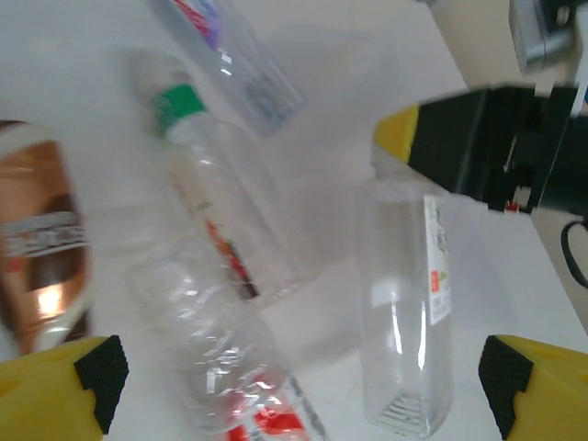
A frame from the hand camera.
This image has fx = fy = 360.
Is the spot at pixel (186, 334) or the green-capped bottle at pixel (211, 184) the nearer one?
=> the spot at pixel (186, 334)
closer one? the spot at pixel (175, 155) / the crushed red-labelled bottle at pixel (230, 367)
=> the crushed red-labelled bottle at pixel (230, 367)
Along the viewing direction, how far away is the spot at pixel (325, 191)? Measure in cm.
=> 37.6 centimeters
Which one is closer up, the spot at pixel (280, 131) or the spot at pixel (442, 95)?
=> the spot at pixel (280, 131)
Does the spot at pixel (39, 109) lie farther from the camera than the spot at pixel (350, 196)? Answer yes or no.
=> no
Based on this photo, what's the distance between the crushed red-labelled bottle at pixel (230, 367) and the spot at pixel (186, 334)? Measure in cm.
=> 3.2 centimeters
